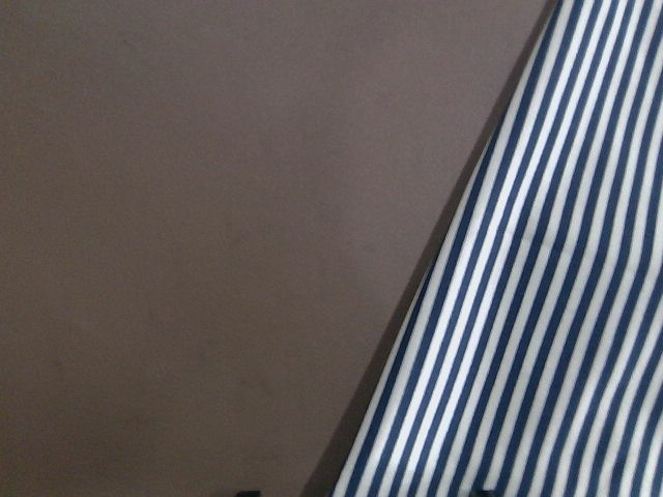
the spot at (557, 253) distance to camera: 157 mm
the spot at (126, 141)–the spot at (627, 348) distance: 178 mm
the spot at (38, 69) depth: 167 mm
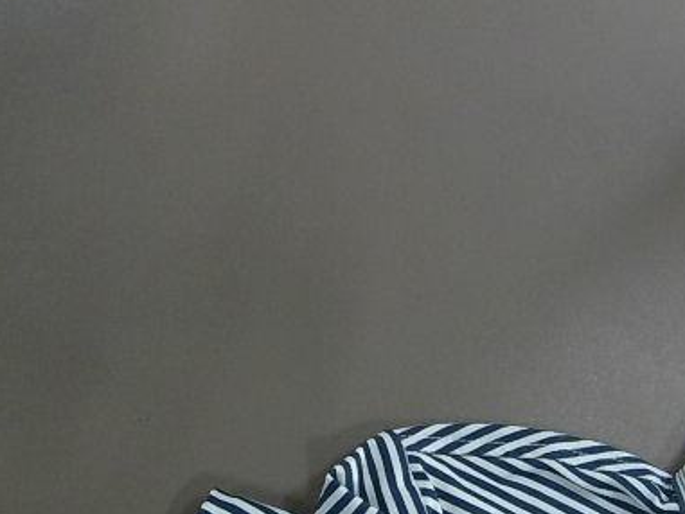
the spot at (581, 336) distance to camera: 342 mm
the spot at (29, 97)–the spot at (569, 248) distance: 228 mm
the spot at (324, 186) depth: 349 mm
